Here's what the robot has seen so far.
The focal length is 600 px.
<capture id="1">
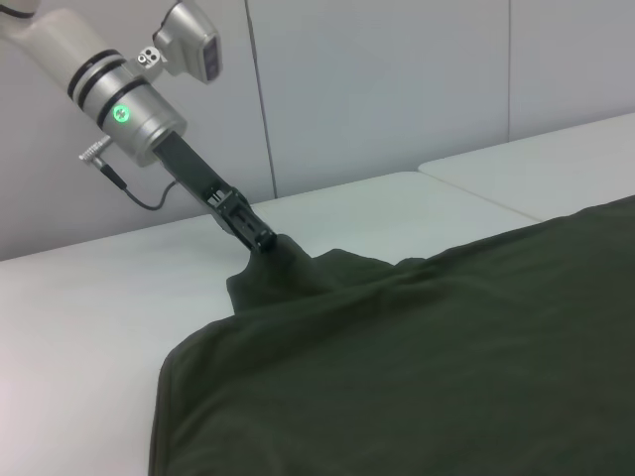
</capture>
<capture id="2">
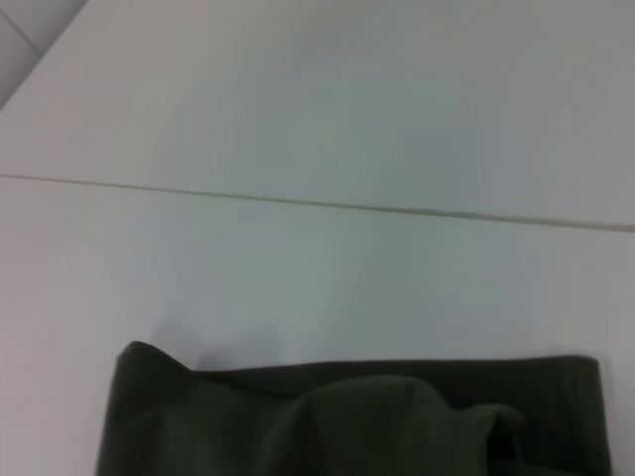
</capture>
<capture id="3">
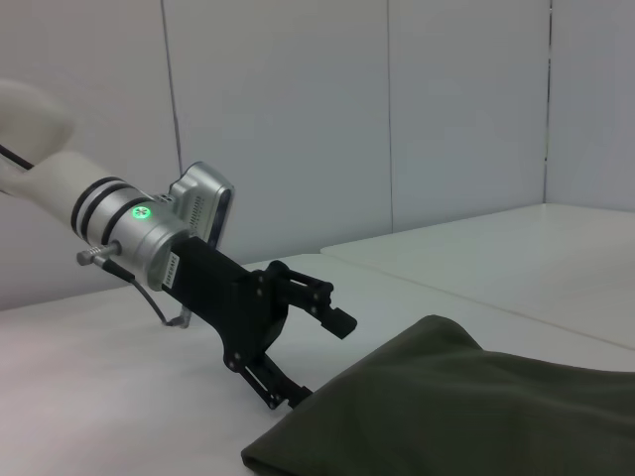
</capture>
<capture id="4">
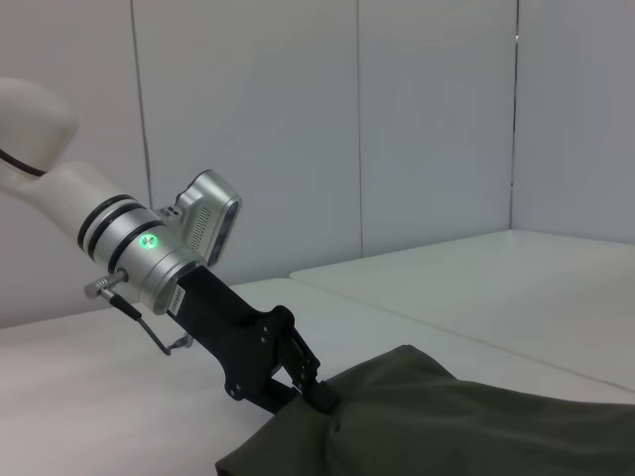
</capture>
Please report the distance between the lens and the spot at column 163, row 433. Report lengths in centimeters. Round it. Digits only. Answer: 48
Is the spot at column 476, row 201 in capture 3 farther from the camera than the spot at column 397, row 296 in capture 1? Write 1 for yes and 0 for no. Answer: 1
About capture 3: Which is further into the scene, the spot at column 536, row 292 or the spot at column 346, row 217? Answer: spot at column 346, row 217
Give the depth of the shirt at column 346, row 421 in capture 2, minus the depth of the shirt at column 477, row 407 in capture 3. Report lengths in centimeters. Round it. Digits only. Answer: -16
